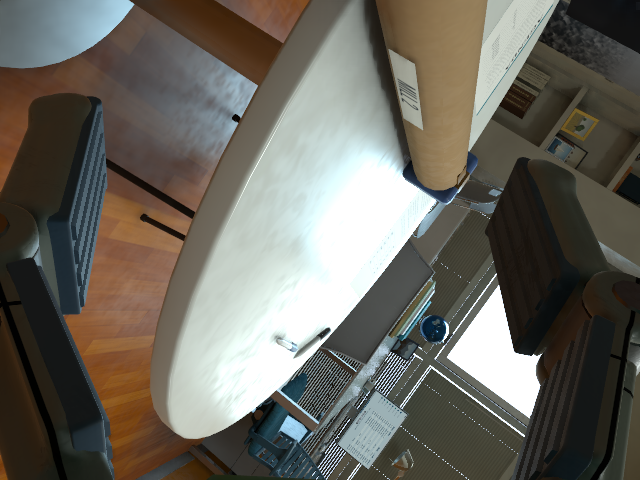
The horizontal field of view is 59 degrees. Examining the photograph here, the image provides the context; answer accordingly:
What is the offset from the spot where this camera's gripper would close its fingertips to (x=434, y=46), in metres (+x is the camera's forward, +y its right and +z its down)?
(0.202, 0.067, -0.100)

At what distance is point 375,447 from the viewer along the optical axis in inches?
169.94

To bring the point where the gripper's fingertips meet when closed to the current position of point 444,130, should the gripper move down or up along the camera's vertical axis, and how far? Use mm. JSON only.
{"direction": "up", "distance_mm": 80}

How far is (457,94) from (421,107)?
3.1cm

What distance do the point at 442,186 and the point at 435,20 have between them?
0.40 metres

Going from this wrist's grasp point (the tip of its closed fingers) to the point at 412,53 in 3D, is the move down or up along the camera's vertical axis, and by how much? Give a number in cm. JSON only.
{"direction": "up", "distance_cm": 10.0}

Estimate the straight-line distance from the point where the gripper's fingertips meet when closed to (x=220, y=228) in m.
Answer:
0.25

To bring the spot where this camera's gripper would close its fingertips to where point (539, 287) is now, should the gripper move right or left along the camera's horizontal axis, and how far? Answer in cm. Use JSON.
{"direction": "right", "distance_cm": 4.2}

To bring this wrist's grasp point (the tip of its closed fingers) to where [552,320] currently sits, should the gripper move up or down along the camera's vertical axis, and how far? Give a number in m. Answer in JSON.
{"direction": "down", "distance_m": 0.027}

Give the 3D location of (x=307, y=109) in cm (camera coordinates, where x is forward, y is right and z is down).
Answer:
(36.6, -0.8, -8.4)

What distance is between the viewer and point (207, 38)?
82.0 centimetres

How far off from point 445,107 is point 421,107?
18mm

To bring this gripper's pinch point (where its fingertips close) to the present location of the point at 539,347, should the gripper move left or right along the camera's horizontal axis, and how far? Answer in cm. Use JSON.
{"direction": "right", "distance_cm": 4.5}

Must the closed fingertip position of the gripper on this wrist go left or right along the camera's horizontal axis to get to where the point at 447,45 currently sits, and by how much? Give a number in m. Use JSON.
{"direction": "right", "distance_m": 0.075}

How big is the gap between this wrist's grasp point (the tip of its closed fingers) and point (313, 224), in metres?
0.41

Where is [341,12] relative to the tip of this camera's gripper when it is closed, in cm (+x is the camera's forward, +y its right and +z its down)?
(20.3, 1.4, -12.0)

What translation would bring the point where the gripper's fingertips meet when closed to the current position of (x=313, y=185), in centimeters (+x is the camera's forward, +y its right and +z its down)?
(34.1, -0.4, -3.3)

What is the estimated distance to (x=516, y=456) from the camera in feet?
14.49

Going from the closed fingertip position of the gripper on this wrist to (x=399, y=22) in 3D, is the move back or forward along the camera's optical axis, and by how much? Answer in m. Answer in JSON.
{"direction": "forward", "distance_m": 0.184}

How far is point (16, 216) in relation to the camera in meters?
0.08
